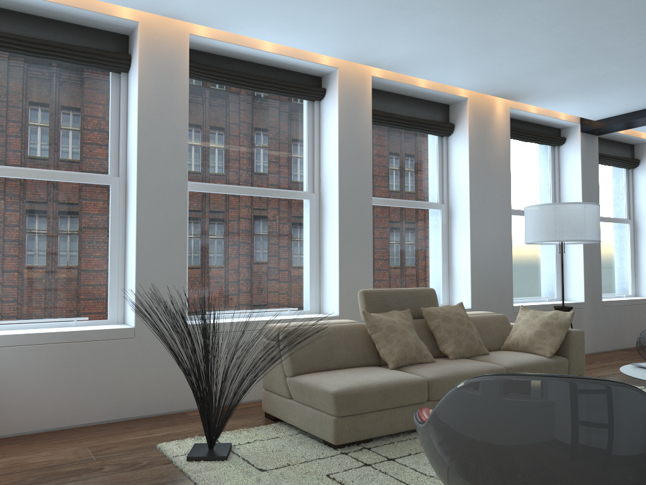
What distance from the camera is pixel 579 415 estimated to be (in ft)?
4.62

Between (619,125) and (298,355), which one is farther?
(619,125)

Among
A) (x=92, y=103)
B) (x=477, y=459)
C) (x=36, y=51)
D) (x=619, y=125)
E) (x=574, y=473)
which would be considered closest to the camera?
(x=574, y=473)

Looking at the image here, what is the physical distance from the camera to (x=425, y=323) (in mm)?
4634

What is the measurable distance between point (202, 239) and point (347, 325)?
1.51 meters

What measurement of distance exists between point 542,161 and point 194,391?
5918 millimetres

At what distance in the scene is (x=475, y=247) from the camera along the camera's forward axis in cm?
618

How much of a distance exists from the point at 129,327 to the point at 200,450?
1.29 m

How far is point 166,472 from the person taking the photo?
3.06 meters

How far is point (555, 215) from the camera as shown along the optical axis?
17.3ft

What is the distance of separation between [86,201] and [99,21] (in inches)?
54.0

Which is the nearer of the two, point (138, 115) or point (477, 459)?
point (477, 459)

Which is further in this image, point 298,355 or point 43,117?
point 43,117

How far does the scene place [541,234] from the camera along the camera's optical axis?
5363 millimetres

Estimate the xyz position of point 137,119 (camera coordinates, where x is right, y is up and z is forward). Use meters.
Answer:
(-1.41, 0.94, 4.26)

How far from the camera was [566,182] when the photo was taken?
7.49 metres

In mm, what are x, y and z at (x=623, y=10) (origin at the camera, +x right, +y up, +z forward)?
(2206, 1701, 4105)

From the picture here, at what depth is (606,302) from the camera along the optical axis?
7493 mm

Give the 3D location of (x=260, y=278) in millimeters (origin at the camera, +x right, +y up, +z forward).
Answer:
(-575, -332, 5121)

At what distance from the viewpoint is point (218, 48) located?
4.79m

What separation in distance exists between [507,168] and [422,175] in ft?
3.49

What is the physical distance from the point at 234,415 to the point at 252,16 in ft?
9.86

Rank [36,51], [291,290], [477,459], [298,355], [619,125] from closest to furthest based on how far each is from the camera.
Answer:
[477,459], [298,355], [36,51], [291,290], [619,125]
